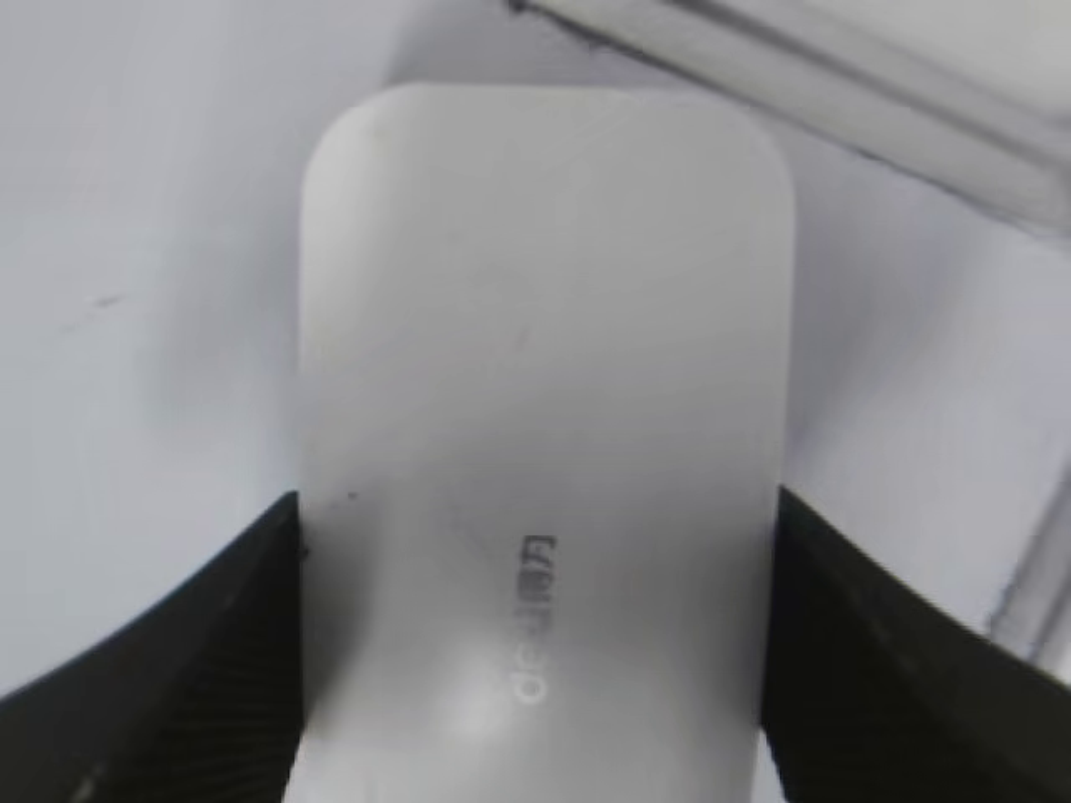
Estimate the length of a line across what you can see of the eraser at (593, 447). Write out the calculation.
Real span ≈ 6.0 cm
Edges: (305, 442), (780, 451)
Apparent span = sqrt((780 - 305)^2 + (451 - 442)^2) = 475 px
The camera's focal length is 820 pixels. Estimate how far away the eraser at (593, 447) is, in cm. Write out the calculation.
Distance = focal length * real span / apparent span = 820 * 6.0 / 475 = 10.4 cm
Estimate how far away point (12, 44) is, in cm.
14.4
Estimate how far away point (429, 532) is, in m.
0.104
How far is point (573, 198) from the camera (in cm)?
10.0
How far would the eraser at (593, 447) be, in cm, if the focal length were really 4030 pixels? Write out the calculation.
Distance = focal length * real span / apparent span = 4030 * 6.0 / 475 = 50.9 cm
